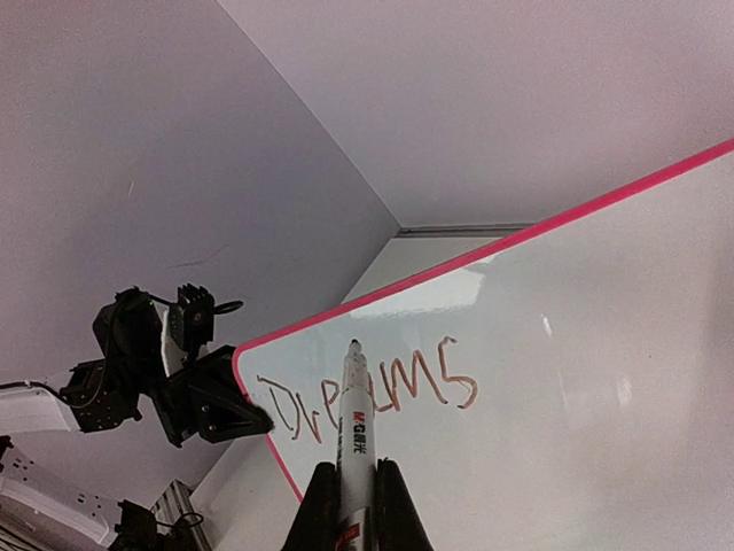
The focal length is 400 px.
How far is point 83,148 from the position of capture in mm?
544

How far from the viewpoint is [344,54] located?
0.600 m

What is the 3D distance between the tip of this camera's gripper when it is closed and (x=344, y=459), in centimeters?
0.7

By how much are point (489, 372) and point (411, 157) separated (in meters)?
0.582

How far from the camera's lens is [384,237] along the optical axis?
36.38 inches

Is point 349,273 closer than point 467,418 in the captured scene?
No

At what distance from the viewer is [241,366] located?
0.296m

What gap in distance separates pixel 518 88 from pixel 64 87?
736 millimetres

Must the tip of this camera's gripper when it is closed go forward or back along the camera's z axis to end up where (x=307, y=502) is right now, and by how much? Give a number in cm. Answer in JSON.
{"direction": "back", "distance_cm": 2.0}

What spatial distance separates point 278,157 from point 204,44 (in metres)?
0.285

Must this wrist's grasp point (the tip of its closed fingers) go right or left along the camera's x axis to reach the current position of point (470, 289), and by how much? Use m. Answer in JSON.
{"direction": "right", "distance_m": 0.057}

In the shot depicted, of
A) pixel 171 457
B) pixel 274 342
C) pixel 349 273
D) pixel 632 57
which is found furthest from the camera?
pixel 349 273

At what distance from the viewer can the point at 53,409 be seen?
32.8 cm

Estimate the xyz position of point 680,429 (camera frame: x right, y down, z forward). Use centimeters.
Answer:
(18.4, 8.7, 16.2)

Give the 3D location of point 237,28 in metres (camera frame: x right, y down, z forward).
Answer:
(-0.250, -0.515, 0.683)

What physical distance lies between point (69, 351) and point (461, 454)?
0.655 m

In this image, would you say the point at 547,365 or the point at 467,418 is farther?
the point at 467,418

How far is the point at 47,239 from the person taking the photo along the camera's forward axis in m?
0.522

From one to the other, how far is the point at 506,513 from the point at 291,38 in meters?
0.759

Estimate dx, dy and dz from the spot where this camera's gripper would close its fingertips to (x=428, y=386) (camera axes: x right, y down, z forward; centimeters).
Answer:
(3.9, 1.4, 13.3)

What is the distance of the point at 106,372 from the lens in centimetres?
34.8

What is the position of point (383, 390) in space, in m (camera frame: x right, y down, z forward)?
(0.016, 0.071, 0.241)

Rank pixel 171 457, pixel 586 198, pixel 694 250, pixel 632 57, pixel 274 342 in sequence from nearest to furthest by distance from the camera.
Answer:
pixel 694 250 → pixel 274 342 → pixel 632 57 → pixel 586 198 → pixel 171 457

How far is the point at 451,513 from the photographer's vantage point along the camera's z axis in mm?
237

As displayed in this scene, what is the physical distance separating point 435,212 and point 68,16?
0.846 metres

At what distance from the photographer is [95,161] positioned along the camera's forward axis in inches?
22.07

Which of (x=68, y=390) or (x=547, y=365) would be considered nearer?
(x=547, y=365)
